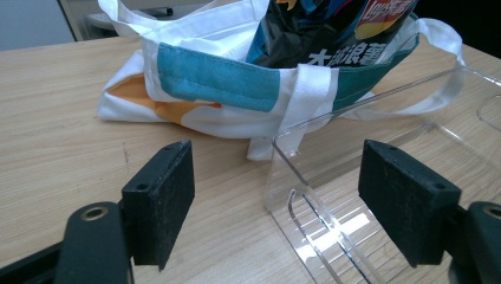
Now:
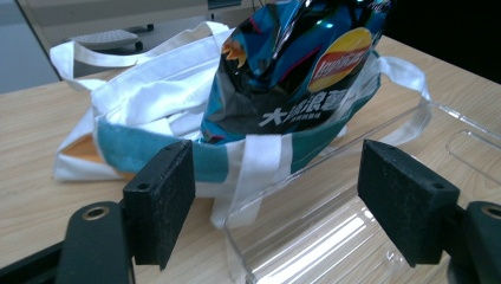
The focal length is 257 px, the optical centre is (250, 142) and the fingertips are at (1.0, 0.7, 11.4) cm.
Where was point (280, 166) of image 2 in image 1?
[326, 98]
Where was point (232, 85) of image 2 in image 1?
[280, 27]
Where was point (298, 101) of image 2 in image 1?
[344, 44]
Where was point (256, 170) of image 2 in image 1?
[308, 94]
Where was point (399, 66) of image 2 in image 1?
[438, 28]
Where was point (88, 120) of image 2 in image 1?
[133, 61]
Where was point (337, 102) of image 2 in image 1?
[375, 57]
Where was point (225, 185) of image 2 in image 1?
[269, 116]
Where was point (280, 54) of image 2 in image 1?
out of view
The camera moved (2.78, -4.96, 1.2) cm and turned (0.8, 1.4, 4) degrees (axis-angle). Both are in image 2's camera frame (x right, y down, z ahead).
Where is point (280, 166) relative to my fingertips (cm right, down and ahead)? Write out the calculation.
Match in image 1: (326, 98)
Lens distortion: small
Corrected for the turn = (326, 98) rotated by (-0.8, -1.4, -4) degrees = (316, 97)
Disparity in y = 97 - 166 = -69 px
Pixels from centre = 97 - 142 = -45 px
Depth = (focal length × move down - pixels from centre × move ahead) / disparity = (257 × (-4.96) - (-45) × 1.2) / (-69) = (-1274.72 - (-54)) / (-69) = -1220.72 / (-69) = 17.7 cm
Right of the camera = (x - centre x) × depth / focal length = (280 - 250) × 17.7 / 257 = 2.1 cm
Down from the camera = (y - centre y) × depth / focal length = (166 - 142) × 17.7 / 257 = 1.7 cm
Offset = (right, down, depth) - fingertips = (2.1, 1.7, 17.7) - (1.0, 0.7, 11.4) = (1.1, 1.0, 6.3) cm
Between the fingers? no
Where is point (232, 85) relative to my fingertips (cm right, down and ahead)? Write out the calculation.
Match in image 1: (280, 27)
Lens distortion: small
Corrected for the turn = (280, 27) rotated by (-0.8, -1.4, -4) degrees = (266, 30)
Disparity in y = 30 - 85 = -55 px
Pixels from centre = 30 - 142 = -112 px
Depth = (focal length × move down - pixels from centre × move ahead) / disparity = (257 × (-4.96) - (-112) × 1.2) / (-55) = (-1274.72 - (-134.4)) / (-55) = -1140.32 / (-55) = 20.7 cm
Right of the camera = (x - centre x) × depth / focal length = (232 - 250) × 20.7 / 257 = -1.4 cm
Down from the camera = (y - centre y) × depth / focal length = (85 - 142) × 20.7 / 257 = -4.6 cm
Offset = (right, down, depth) - fingertips = (-1.4, -4.6, 20.7) - (1.0, 0.7, 11.4) = (-2.4, -5.3, 9.3) cm
Between the fingers? no
